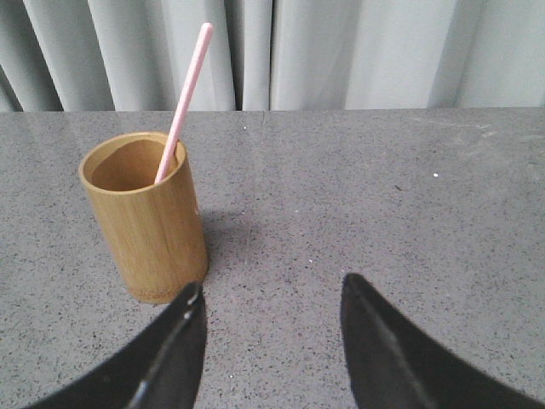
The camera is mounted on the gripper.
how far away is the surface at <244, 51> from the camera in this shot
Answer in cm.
59.7cm
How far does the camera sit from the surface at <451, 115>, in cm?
61.1cm
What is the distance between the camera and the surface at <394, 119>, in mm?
607mm
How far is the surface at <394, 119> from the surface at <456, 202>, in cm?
18.5cm
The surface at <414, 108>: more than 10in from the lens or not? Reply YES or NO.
YES
